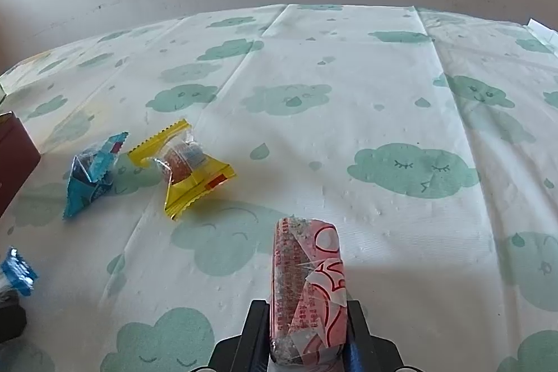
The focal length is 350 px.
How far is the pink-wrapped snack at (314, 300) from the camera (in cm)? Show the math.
Actual size ≈ 2.3 cm
Edge pixels: (271, 299), (346, 301)
Apparent size = √((346 - 271)² + (301 - 299)²) = 75 px
Distance from the camera = focal length · actual size / apparent size = 350 · 2.3 / 75 = 10.7 cm
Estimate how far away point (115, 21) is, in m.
1.10
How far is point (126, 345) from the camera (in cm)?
12.8
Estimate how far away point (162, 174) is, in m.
0.20
